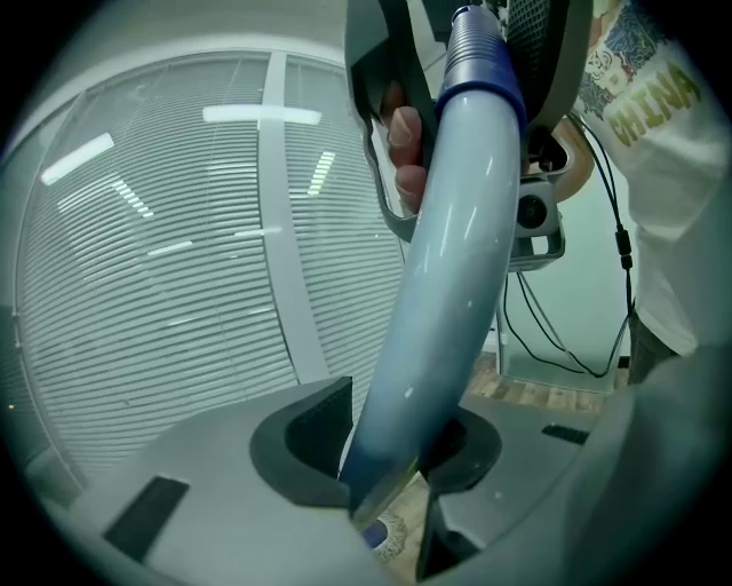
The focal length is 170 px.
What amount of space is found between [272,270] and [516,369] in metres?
1.78

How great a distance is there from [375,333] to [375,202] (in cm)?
50.3

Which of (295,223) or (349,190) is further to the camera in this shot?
(349,190)

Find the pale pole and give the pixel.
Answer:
[452,264]

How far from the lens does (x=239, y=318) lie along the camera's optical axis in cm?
38.1

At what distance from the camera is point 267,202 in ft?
1.39

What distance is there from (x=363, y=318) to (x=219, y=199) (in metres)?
0.57

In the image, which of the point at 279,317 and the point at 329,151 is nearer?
the point at 279,317

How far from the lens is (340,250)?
54.3 centimetres

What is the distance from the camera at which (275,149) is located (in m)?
0.43

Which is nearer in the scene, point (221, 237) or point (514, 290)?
point (221, 237)

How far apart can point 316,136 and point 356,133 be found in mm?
212

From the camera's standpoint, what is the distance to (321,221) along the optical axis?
1.694 feet

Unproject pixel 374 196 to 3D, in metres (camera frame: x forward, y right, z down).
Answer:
(0.634, 0.021, -0.382)

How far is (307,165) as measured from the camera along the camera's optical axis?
0.49 meters

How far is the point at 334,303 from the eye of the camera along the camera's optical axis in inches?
20.53

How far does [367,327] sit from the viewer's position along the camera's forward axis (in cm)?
57.4

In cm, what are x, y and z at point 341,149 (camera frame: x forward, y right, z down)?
(57.1, -11.1, -57.3)
